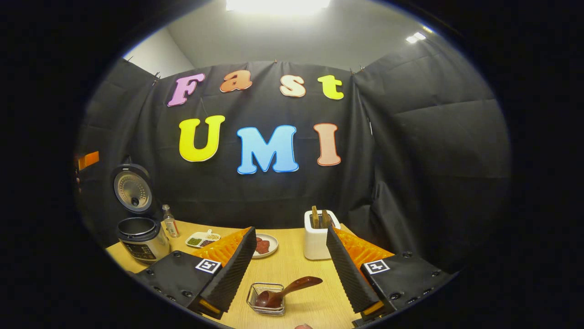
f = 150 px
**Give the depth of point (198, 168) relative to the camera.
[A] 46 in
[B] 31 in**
[B] 31 in

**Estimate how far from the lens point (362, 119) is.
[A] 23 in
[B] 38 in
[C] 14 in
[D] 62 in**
[B] 38 in

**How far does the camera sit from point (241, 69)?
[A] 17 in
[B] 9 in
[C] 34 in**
[C] 34 in

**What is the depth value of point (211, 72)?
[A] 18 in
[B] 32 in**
[B] 32 in

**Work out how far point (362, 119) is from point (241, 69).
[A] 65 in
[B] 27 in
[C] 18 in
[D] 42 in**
[D] 42 in

